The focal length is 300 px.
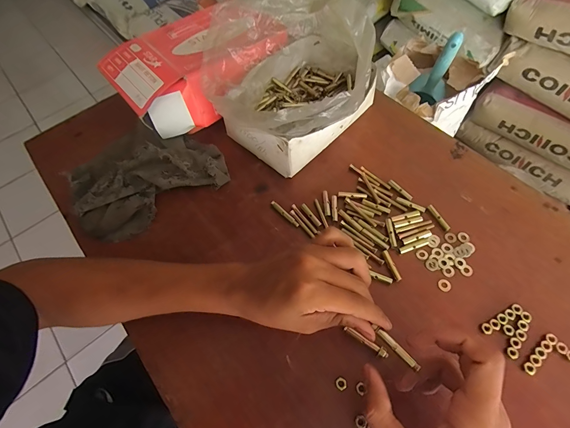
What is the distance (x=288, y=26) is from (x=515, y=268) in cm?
44.0

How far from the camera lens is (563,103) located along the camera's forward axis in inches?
29.60

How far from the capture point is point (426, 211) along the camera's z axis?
1.225 ft

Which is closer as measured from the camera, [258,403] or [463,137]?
[258,403]

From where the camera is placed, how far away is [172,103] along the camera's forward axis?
0.39 m

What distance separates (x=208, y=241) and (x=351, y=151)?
9.21 inches

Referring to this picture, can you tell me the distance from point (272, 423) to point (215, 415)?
0.06 metres

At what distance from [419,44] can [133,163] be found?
0.64 metres

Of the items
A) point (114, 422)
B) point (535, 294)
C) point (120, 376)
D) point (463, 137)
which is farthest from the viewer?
point (463, 137)

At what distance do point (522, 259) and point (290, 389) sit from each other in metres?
0.30

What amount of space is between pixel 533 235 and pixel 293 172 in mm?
301

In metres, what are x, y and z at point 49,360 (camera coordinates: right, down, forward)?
(-0.719, 0.446, 0.915)

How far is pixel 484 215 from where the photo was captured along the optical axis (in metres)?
0.37

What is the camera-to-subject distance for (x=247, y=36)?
417 mm

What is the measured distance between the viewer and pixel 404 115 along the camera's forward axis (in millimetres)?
463

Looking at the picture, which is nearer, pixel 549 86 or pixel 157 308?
pixel 157 308

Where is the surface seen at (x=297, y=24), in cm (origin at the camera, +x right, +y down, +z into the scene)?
(1.8, -28.3, 44.6)

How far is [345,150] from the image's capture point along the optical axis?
430 mm

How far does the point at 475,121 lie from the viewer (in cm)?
95.2

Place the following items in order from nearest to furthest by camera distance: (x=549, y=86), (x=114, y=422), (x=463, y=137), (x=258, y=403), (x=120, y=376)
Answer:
(x=258, y=403)
(x=114, y=422)
(x=120, y=376)
(x=549, y=86)
(x=463, y=137)

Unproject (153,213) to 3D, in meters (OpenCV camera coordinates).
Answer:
(-0.168, -0.001, 0.384)

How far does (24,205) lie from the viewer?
1.24m

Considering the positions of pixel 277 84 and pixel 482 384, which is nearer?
pixel 482 384
